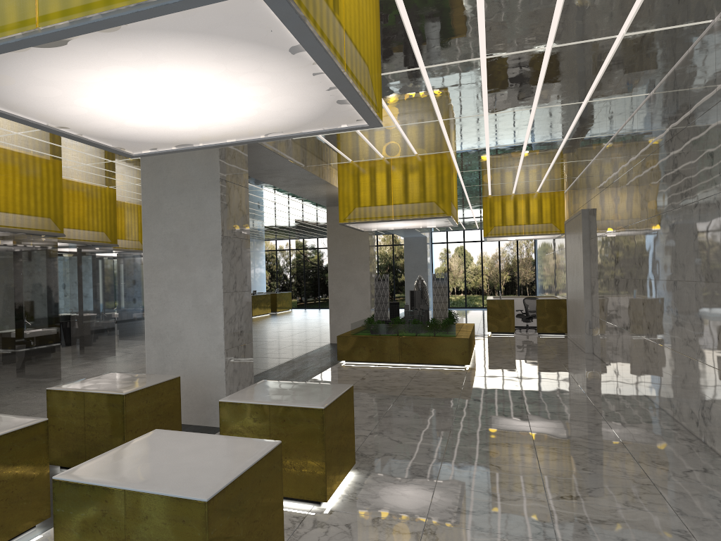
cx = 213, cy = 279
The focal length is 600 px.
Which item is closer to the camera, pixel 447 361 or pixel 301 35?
pixel 301 35

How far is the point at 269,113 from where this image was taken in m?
5.68

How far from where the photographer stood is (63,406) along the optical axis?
817cm

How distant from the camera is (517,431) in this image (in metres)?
9.82

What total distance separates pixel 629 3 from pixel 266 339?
64.1 feet

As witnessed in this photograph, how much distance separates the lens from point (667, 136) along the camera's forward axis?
10.3m

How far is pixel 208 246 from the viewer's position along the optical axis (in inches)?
419

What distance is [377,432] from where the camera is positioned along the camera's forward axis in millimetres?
9983

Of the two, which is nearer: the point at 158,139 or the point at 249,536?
the point at 249,536

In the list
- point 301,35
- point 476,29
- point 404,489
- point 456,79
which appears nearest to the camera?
point 301,35

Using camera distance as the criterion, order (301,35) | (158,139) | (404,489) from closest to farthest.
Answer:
(301,35) → (158,139) → (404,489)

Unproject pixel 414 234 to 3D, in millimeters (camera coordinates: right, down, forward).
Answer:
(13448, -3053, 40399)

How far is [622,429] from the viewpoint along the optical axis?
32.2 feet

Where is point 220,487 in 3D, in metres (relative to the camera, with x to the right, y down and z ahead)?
(0.03, 1.44, 4.16)

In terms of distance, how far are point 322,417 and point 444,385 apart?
8.53 m

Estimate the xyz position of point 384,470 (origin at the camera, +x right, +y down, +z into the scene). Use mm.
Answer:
(2263, 2542, 8019)

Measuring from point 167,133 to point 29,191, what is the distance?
379 inches

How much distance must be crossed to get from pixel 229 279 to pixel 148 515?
692cm

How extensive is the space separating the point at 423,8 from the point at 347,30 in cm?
341

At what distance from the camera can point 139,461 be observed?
4795 millimetres

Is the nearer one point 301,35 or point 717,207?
point 301,35

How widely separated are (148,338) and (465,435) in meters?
5.65

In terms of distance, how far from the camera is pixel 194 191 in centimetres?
1073
